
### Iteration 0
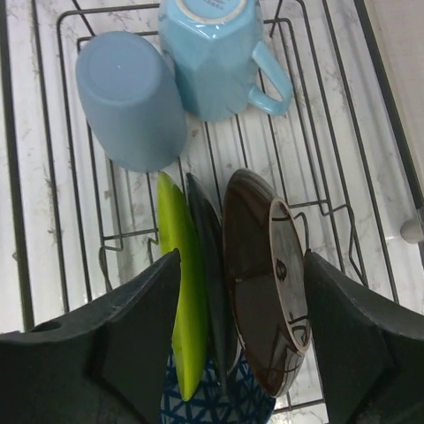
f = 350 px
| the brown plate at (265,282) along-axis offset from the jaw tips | 0.018m |
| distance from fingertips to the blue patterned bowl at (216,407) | 0.158m |

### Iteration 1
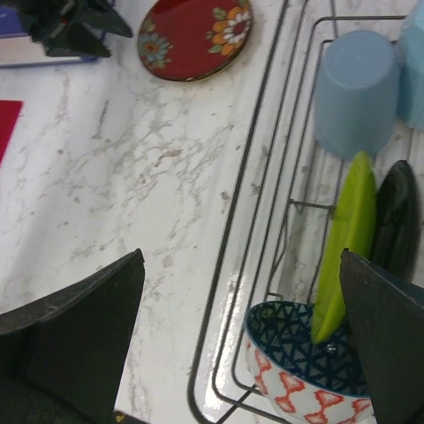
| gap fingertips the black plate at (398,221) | 0.130m |

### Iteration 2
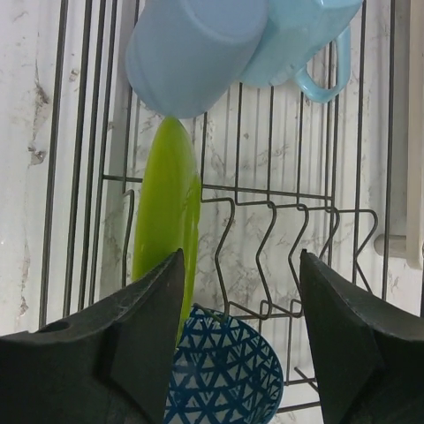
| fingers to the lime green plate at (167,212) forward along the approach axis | 0.018m |
